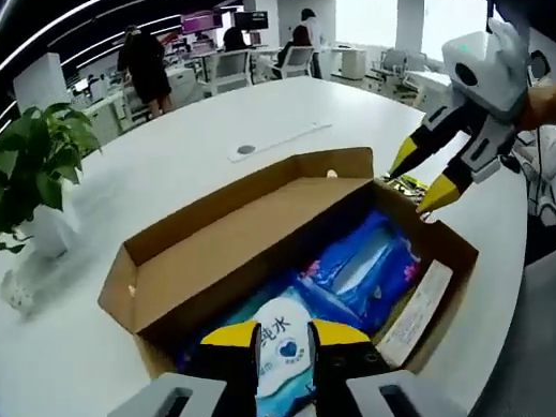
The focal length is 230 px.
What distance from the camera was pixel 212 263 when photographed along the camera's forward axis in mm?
204

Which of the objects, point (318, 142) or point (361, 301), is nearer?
point (361, 301)

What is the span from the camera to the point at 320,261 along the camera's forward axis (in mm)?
223

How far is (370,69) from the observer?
3.936 metres

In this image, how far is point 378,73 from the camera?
379.3 cm

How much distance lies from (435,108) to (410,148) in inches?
2.16

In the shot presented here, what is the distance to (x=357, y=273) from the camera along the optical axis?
199 mm

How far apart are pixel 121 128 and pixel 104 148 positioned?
2.396m

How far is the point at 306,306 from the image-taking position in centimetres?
19.8

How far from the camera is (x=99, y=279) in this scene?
272 millimetres

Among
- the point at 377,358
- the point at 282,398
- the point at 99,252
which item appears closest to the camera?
the point at 377,358

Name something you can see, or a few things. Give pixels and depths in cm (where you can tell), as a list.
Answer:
- potted plant (27, 169)
- brown cardboard shoe box (138, 289): 20.2 cm

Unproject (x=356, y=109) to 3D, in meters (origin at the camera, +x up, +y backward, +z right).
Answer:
(0.330, -0.669, 0.254)

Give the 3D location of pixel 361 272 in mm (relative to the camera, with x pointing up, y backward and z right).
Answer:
(-60, -199, 79)

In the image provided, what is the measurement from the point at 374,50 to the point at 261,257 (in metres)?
5.565

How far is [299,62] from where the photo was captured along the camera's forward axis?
2.570 meters

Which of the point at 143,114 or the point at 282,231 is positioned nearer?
the point at 282,231

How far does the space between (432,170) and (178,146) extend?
2.074ft
